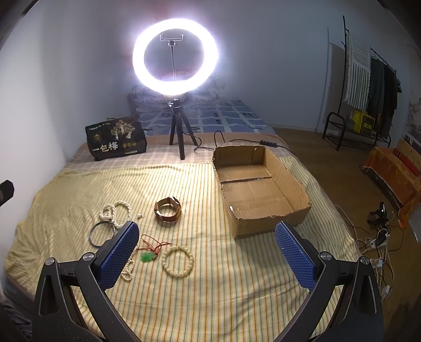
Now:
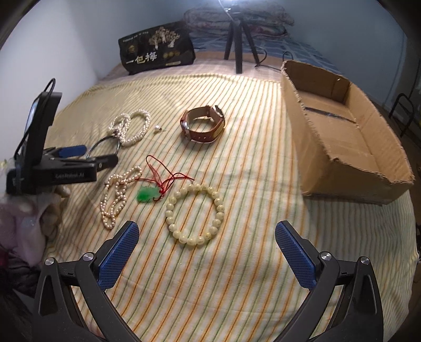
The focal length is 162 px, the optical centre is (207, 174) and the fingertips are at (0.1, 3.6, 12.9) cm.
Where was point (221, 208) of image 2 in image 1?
[191, 255]
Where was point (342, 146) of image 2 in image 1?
[258, 201]
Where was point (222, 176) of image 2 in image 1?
[187, 239]
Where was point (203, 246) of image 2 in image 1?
[187, 275]
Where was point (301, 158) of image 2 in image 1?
[228, 219]
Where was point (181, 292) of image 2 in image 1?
[184, 302]
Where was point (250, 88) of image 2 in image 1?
[192, 174]
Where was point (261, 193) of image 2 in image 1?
[210, 243]
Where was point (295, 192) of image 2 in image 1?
[229, 238]
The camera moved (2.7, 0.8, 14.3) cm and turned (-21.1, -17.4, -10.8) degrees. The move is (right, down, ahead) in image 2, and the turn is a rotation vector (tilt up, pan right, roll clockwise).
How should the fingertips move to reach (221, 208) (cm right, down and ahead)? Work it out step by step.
Match in image 1: (191, 255)
Lens distortion: too large to triangulate
Depth ≈ 14.8 cm
Right of the camera = (x - centre x) · depth / focal length = (221 - 207) · 14.8 / 162 = 1.3 cm
Down from the camera = (y - centre y) · depth / focal length = (208 - 174) · 14.8 / 162 = 3.1 cm
Offset = (right, down, depth) - fingertips = (1.3, 3.1, 14.8) - (0.1, 3.6, 12.9) = (1.2, -0.5, 1.9) cm
Between the fingers? no
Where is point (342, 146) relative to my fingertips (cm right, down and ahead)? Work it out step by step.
Match in image 1: (258, 201)
Lens distortion: too large to triangulate
Depth ≈ 17.1 cm
Right of the camera ≈ 19.6 cm
Down from the camera ≈ -4.2 cm
Offset = (right, down, depth) - fingertips = (19.6, -4.2, 17.1) - (0.1, 3.6, 12.9) = (19.5, -7.8, 4.2) cm
Between the fingers? no
